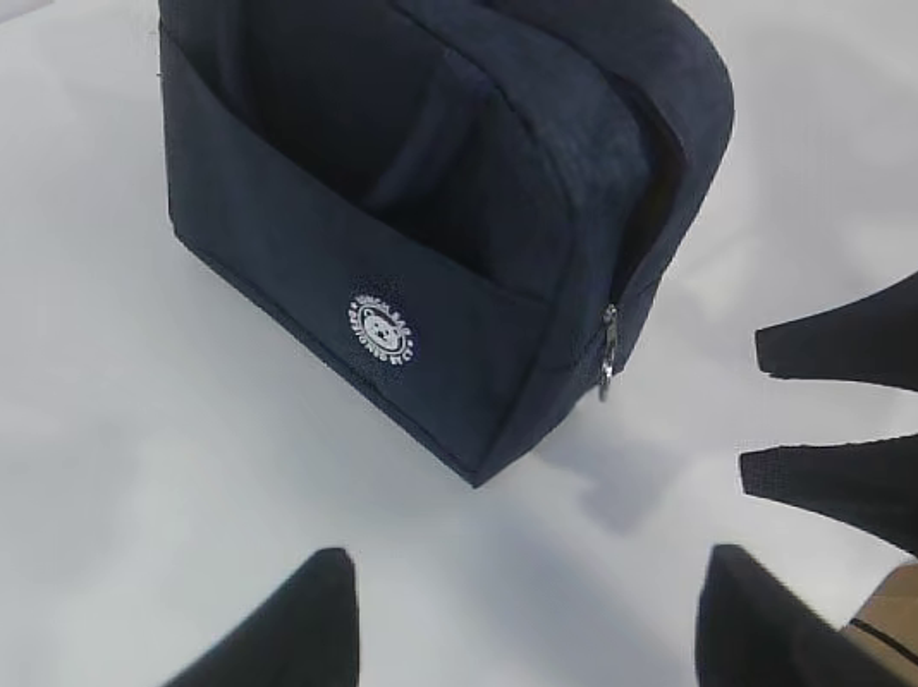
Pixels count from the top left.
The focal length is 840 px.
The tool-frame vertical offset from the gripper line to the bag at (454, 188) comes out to 3 cm up.
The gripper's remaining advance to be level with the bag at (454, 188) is 19 cm.
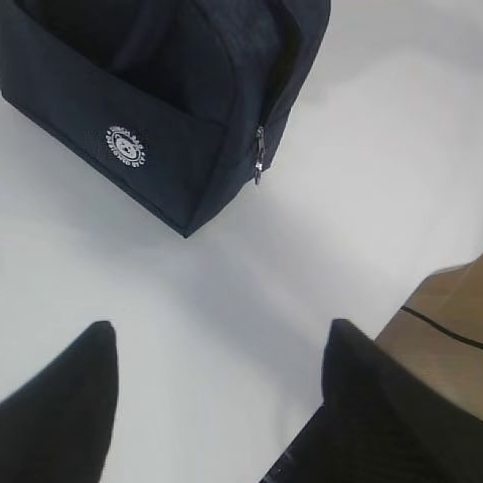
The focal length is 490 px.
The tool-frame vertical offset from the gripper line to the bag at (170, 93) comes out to 4 cm up.
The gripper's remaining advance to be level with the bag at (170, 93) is 21 cm.
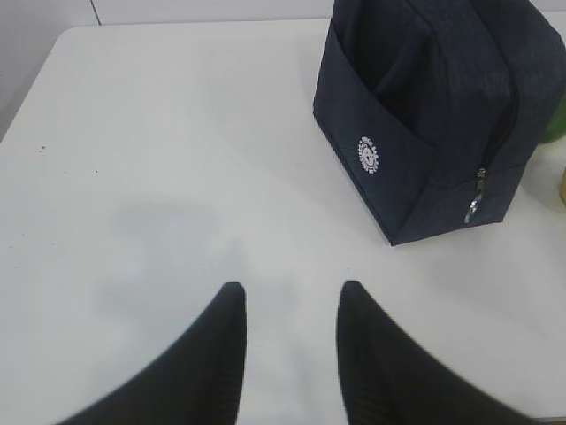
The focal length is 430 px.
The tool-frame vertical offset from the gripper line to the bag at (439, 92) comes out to 3 cm up.
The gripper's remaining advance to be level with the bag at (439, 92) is 21 cm.
